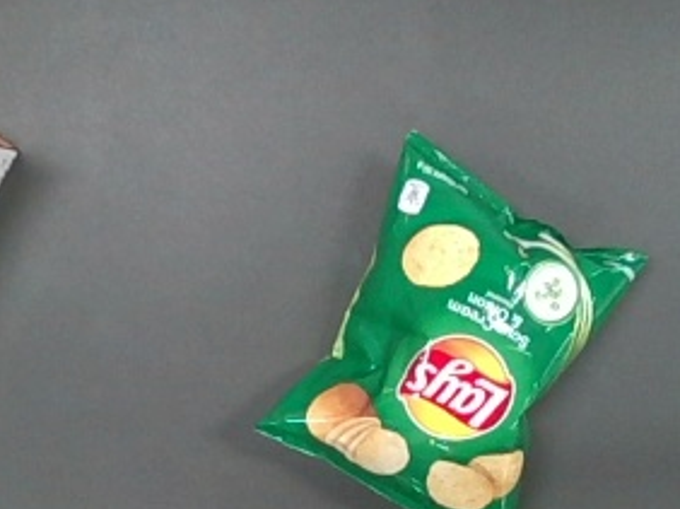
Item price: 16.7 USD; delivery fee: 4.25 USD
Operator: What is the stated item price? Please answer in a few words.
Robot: 16.7 USD
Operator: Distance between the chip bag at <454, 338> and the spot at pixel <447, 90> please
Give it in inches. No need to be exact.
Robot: about 7 inches
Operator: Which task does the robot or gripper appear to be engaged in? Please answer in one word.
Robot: Grasping
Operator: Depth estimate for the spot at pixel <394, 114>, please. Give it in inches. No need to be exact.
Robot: about 23 inches
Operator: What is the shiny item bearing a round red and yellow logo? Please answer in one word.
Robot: Chips
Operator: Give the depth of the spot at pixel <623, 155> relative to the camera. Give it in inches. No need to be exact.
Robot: about 23 inches
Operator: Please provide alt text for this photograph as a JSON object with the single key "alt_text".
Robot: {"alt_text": "A green bag of Lay's chips lies upside down on a plain grey surface, with the corner of another object visible at the left edge."}
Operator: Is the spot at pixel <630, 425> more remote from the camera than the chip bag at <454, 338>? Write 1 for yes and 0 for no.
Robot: 1
